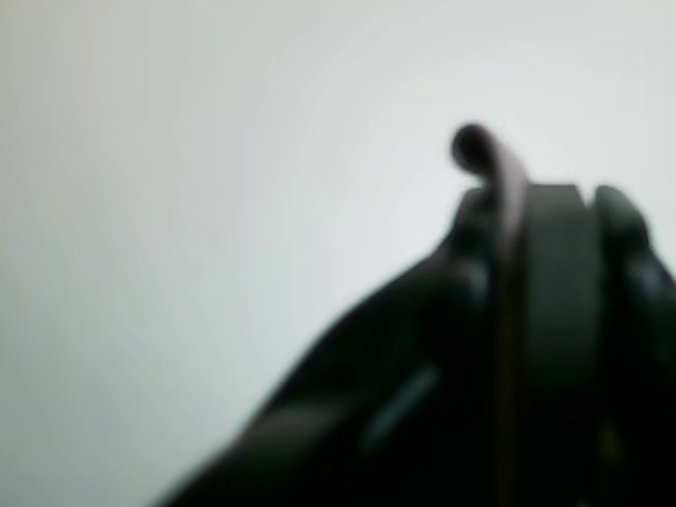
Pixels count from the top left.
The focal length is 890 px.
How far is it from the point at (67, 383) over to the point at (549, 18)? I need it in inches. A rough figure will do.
7 inches.

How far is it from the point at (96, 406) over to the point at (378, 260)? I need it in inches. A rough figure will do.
3 inches.

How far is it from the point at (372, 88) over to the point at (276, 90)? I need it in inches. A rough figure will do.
1 inch.

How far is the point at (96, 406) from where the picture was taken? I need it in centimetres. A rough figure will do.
21 centimetres.

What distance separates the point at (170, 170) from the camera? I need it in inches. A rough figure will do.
9 inches.

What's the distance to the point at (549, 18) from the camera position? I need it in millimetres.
267 millimetres.

